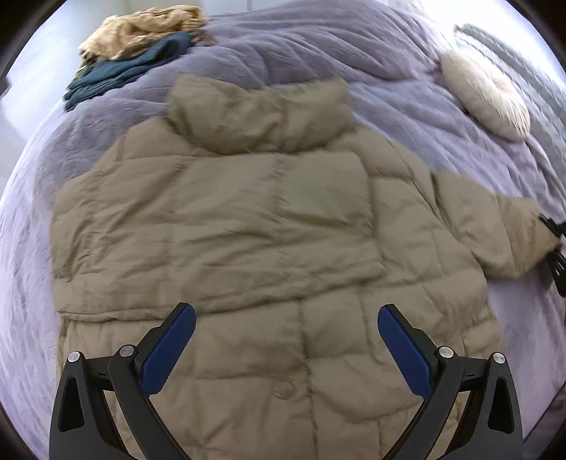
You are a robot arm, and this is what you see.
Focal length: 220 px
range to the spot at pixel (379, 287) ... 18.1 centimeters
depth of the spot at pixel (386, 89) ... 37.3 centimeters
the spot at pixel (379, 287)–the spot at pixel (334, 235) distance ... 6.4 centimeters
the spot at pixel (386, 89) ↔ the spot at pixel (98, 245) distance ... 58.4 centimeters
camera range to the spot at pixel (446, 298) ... 17.3 centimeters
